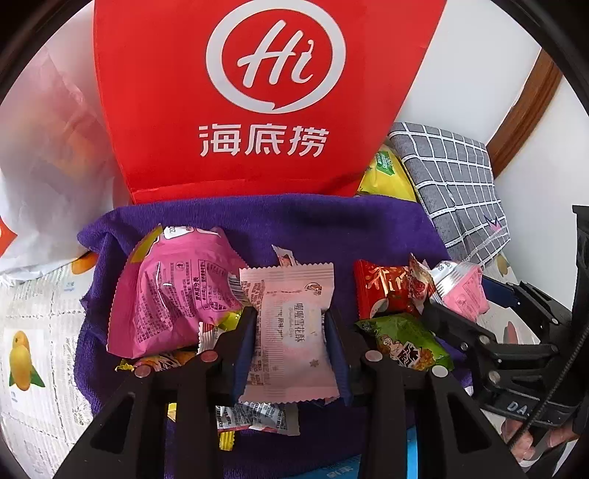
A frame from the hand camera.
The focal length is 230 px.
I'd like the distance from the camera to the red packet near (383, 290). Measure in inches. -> 7.0
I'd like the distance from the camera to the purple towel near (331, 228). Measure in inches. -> 8.6
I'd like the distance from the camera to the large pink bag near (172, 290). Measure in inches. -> 4.4
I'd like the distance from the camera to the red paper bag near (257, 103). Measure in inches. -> 4.7
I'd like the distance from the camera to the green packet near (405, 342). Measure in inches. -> 5.3
